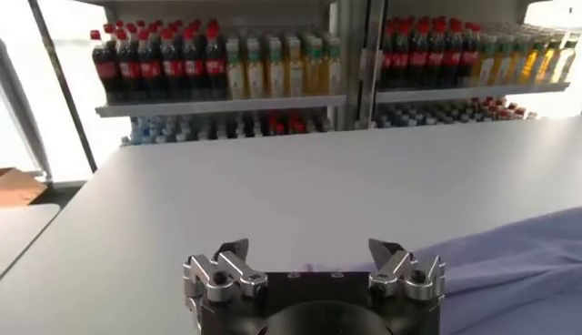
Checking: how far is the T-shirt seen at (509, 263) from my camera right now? 0.319 meters
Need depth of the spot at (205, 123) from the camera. 1.280 meters
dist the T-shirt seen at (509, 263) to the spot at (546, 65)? 1.295 meters
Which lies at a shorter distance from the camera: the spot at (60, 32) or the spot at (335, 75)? The spot at (335, 75)
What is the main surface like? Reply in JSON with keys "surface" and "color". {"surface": "smooth, flat tabletop", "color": "light grey or white"}
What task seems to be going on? A gripper seems to be handling or about to handle a purplish cloth on a table.
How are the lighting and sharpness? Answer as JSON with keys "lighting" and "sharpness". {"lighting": "bright light from behind, overexposed at the edges", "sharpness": "slightly soft"}
